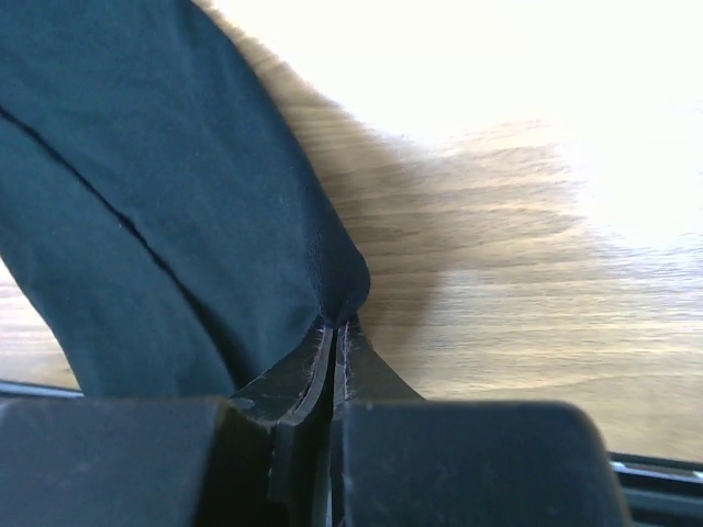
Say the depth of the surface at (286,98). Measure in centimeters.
19.7 cm
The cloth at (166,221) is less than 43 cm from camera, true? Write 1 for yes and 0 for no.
1
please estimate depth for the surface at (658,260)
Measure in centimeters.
16.5 cm
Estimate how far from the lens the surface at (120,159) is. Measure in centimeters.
24.9 cm
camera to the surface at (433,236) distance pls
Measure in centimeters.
19.5 cm
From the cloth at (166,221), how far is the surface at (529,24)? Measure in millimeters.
209 mm
